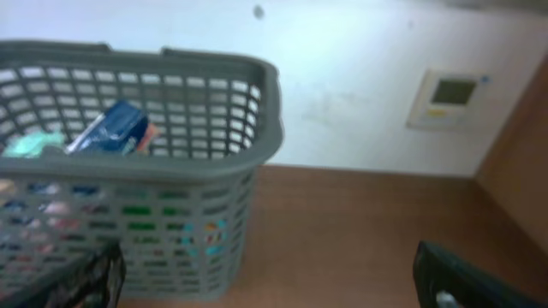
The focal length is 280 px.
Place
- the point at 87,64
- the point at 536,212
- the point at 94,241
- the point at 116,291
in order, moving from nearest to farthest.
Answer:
the point at 116,291, the point at 94,241, the point at 87,64, the point at 536,212

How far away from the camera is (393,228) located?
0.537m

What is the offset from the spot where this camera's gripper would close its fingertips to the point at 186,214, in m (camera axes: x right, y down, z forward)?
(-0.080, 0.023, 0.165)

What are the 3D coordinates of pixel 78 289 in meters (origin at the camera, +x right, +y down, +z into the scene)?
(-0.046, 0.033, 0.066)

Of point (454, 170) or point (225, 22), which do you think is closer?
point (225, 22)

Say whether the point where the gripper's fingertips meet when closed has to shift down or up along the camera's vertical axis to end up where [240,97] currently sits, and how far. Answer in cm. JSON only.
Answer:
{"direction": "up", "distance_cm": 12.9}

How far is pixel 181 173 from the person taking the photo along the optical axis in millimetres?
205

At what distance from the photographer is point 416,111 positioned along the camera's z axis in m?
0.599

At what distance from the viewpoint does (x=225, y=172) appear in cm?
21.3

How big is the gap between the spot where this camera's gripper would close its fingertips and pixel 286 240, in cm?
41.8

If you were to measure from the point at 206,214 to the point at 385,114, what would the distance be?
1.584ft

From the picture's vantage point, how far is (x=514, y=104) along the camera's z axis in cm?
59.5

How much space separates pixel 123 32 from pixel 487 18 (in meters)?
0.666

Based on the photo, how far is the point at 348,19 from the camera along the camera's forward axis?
497 millimetres

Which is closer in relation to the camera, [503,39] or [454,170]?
[503,39]

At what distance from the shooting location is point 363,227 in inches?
21.07

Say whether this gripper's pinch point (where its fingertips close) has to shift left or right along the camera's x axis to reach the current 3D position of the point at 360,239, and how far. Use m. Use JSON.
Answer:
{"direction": "right", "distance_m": 0.164}

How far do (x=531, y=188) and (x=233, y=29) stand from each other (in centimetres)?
66.8

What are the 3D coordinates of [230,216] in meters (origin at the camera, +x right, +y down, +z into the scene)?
(-0.041, 0.064, 0.281)

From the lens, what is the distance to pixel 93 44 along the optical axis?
433 mm

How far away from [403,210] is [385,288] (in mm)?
203

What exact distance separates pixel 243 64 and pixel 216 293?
0.341 meters

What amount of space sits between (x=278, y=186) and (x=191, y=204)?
0.379 metres

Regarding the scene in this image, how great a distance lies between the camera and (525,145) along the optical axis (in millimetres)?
575

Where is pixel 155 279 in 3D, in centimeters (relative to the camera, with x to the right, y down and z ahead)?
(-14.5, 15.8, 34.4)

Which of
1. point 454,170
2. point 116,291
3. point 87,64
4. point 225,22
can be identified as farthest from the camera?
point 454,170

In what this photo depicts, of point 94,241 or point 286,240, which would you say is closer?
point 94,241
